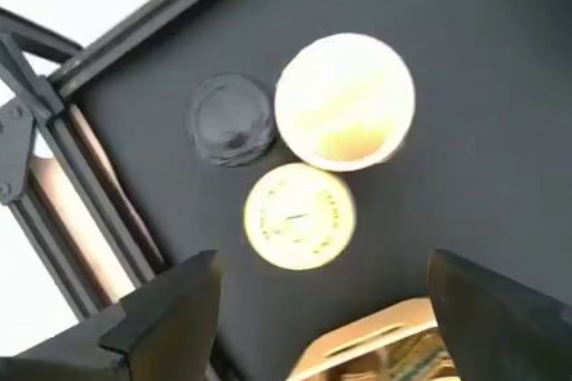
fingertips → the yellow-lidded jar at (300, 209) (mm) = 80
